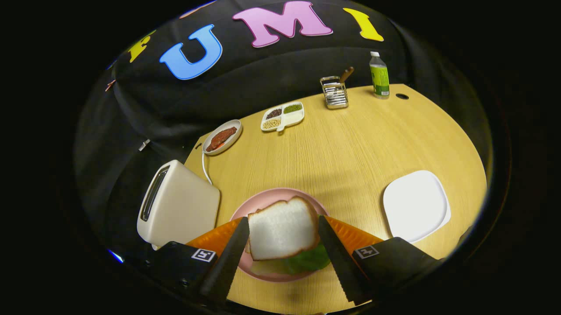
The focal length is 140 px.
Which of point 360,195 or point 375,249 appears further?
point 360,195

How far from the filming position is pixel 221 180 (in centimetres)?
39.5

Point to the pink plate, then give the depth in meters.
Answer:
(263, 199), 0.277 meters

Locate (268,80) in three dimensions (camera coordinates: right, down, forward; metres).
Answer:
(-0.074, -0.420, 0.531)

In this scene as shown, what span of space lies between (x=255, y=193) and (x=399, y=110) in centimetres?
52.3

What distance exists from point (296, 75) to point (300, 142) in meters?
0.400

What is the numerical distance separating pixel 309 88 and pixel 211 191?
2.013 ft

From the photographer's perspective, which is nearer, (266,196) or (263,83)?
(266,196)

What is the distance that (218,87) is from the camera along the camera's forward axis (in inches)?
20.95

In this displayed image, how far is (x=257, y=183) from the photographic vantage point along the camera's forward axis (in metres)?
0.336

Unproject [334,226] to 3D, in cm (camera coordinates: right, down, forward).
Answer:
(4.6, 6.8, 11.7)

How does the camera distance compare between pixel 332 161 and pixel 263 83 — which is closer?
pixel 332 161

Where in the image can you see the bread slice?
[282, 234]

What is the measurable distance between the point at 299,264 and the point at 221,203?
0.253 metres

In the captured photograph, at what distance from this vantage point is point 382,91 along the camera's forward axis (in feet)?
1.156

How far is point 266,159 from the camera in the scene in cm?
38.5

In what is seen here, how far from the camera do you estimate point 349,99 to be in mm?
450

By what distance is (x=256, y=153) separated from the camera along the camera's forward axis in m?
0.418

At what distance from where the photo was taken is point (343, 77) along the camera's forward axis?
1.015 ft
